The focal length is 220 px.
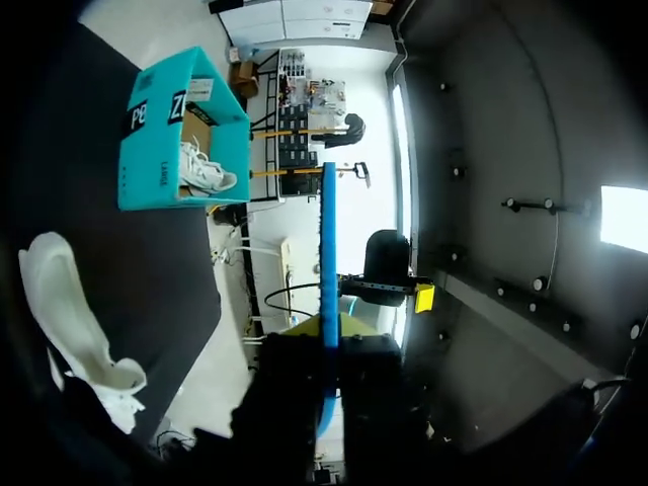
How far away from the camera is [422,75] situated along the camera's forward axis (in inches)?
105.07

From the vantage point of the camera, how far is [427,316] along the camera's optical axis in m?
3.401

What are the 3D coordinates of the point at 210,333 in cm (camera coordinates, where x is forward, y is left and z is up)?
(54.9, 37.6, -30.3)

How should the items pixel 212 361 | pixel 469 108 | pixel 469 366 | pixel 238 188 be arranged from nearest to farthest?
pixel 238 188 → pixel 212 361 → pixel 469 108 → pixel 469 366

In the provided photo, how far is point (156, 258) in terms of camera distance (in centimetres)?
34.6

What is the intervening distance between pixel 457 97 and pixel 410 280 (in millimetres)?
3622

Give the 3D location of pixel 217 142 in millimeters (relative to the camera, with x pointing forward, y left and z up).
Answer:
(587, 371, 318)

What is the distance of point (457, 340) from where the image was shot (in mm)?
2876

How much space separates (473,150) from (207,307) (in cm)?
341.9

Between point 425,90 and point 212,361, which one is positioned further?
point 425,90

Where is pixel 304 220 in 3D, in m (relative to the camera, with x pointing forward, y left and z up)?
(3.159, 0.367, 0.264)

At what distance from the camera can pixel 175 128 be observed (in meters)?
0.222

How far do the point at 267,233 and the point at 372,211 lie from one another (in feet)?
5.386

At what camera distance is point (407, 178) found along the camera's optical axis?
295.4 centimetres

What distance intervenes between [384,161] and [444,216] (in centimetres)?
134.4

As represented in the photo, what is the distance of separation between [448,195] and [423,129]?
3.827 ft

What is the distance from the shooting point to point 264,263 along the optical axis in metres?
3.242

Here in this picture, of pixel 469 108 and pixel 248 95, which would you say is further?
pixel 248 95

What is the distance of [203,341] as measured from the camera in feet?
1.615

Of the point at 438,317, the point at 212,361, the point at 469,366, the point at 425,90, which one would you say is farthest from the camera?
the point at 438,317

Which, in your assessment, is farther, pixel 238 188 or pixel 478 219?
pixel 478 219

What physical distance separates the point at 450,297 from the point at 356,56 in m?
4.385

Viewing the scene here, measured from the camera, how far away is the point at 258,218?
121.35 inches
